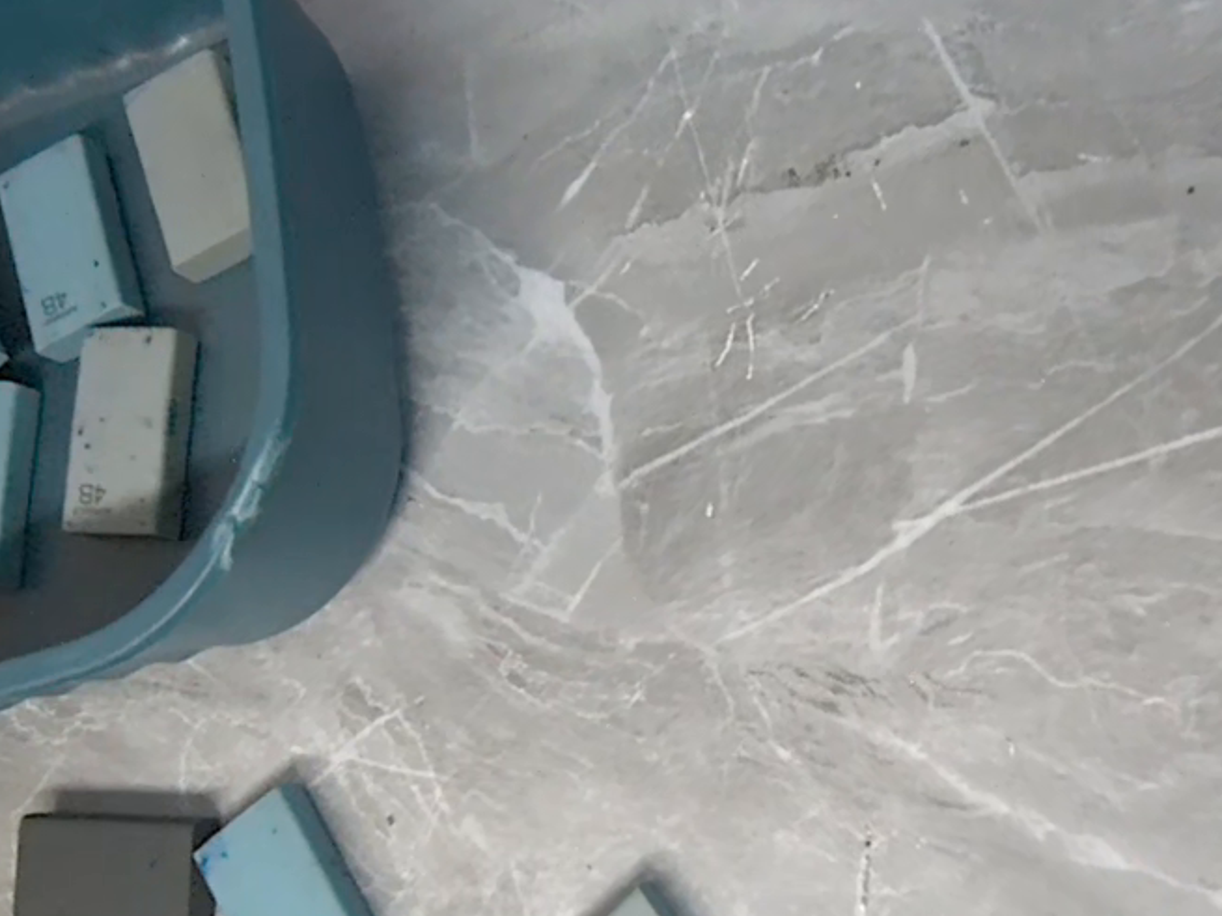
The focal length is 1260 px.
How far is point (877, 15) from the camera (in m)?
0.271
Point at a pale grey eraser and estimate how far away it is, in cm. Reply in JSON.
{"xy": [140, 362], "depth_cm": 28.5}
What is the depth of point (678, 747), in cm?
26.2
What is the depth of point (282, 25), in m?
0.249
